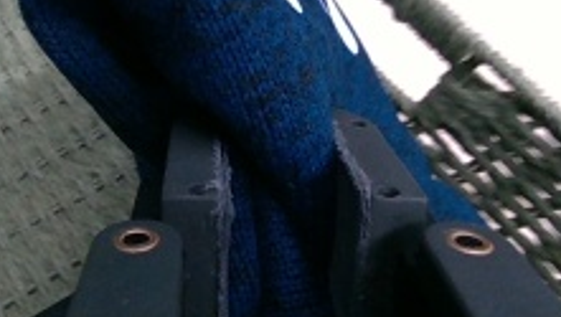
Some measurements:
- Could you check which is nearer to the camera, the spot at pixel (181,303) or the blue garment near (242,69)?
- the spot at pixel (181,303)
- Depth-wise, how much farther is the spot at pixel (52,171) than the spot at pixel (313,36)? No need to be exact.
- 5 inches
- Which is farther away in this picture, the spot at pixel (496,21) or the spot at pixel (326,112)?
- the spot at pixel (496,21)
